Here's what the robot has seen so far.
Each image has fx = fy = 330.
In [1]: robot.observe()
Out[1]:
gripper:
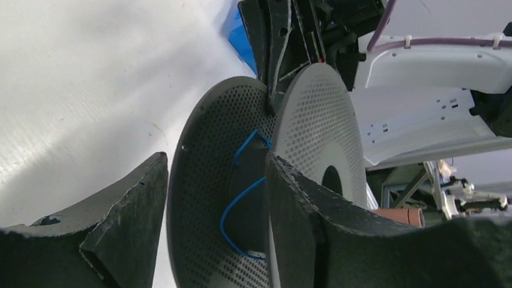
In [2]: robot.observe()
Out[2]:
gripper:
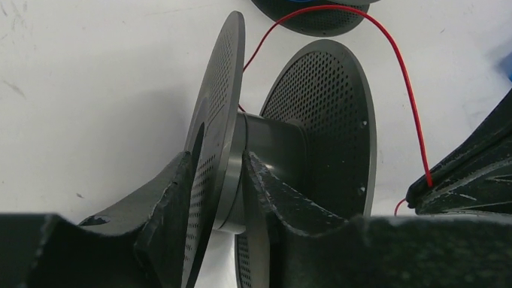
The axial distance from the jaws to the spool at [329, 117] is 0.041 m.
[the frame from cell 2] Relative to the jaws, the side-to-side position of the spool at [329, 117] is 0.063 m to the right.
